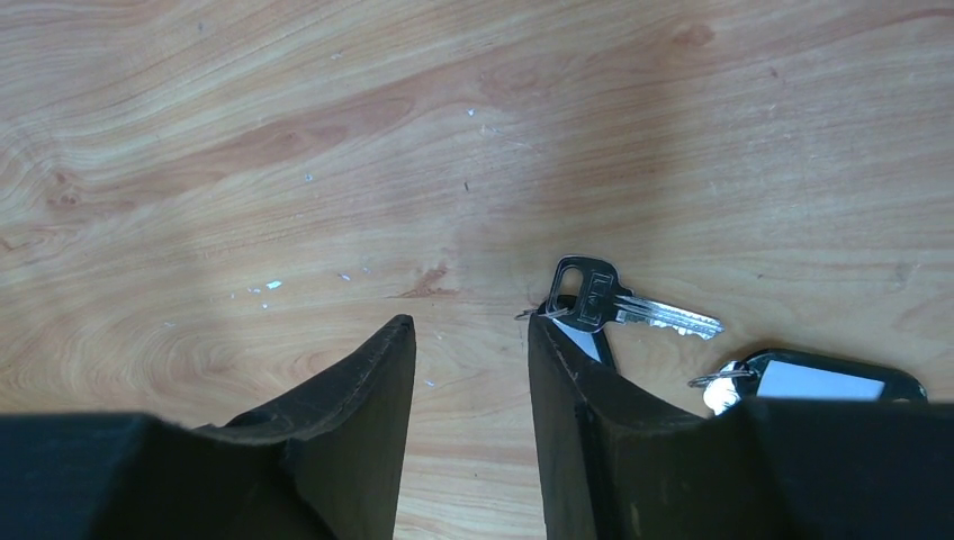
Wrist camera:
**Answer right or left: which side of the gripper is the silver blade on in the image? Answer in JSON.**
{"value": "right"}

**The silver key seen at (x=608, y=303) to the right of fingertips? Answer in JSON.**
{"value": true}

